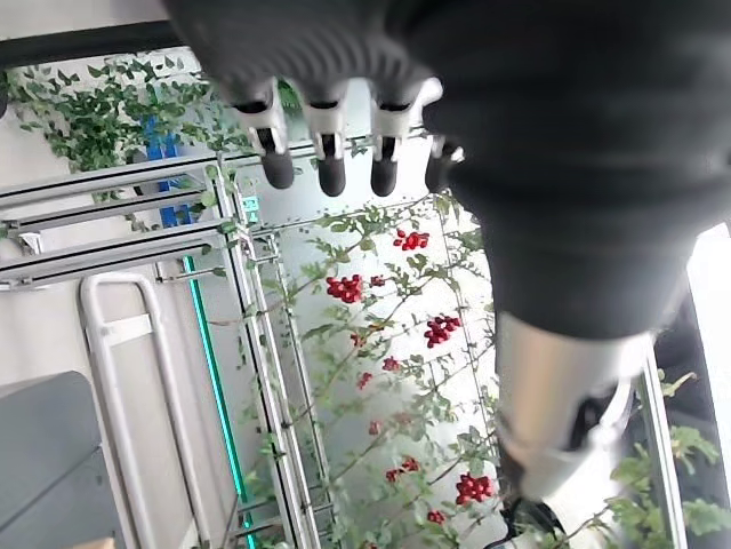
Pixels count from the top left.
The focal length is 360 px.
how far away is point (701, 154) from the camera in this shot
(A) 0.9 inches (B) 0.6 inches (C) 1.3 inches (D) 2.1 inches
D
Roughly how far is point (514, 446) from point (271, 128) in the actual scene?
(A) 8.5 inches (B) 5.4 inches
B
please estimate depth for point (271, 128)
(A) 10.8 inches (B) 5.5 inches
B
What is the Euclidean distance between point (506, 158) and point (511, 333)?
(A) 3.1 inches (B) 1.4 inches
B
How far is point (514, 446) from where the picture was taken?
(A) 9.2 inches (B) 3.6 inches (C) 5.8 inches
B
